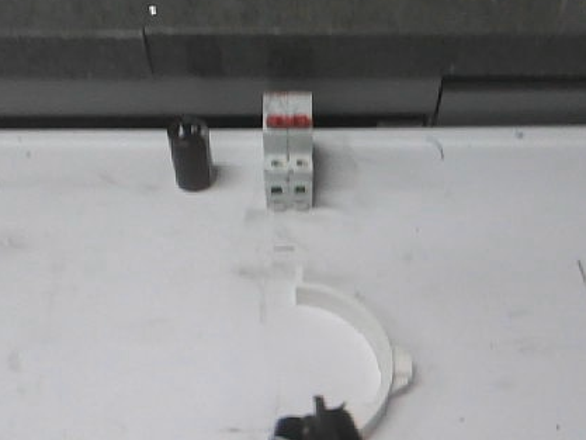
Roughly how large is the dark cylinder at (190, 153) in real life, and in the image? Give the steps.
True size: about 5.6 cm
Endpoints: (186, 117), (195, 191)
Size in the image = sqrt((195 - 186)^2 + (191 - 117)^2) = 75 px
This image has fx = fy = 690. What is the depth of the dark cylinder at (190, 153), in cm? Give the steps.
Depth = focal length * true size / size in the image = 690 * 5.6 / 75 = 51.5 cm
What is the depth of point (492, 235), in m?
0.51
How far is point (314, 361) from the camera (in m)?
0.44
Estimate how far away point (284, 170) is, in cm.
49.1
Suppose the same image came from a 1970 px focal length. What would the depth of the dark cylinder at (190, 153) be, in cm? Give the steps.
Depth = focal length * true size / size in the image = 1970 * 5.6 / 75 = 147.1 cm
